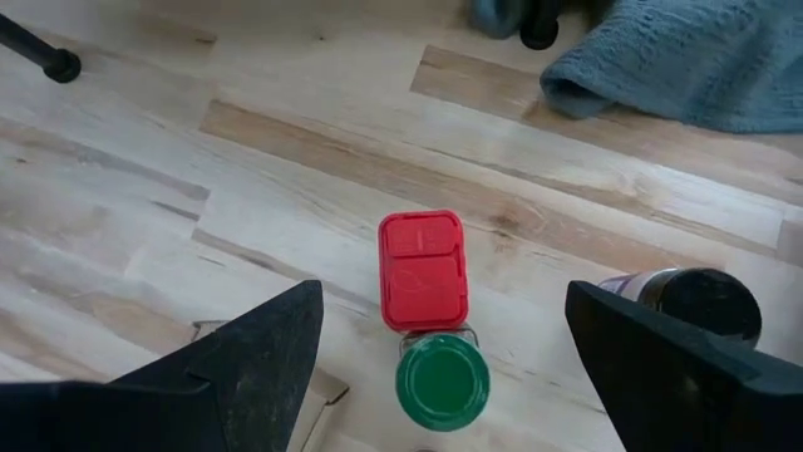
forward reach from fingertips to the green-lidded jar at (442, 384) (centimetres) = 6
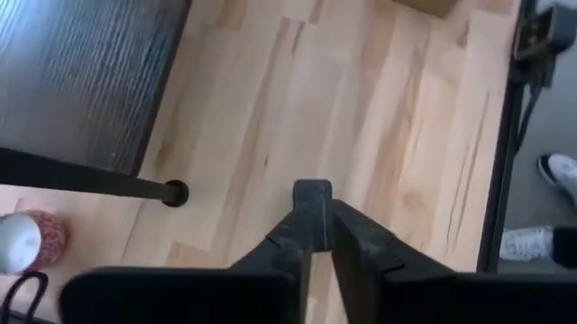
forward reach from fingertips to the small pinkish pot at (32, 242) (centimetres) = 13
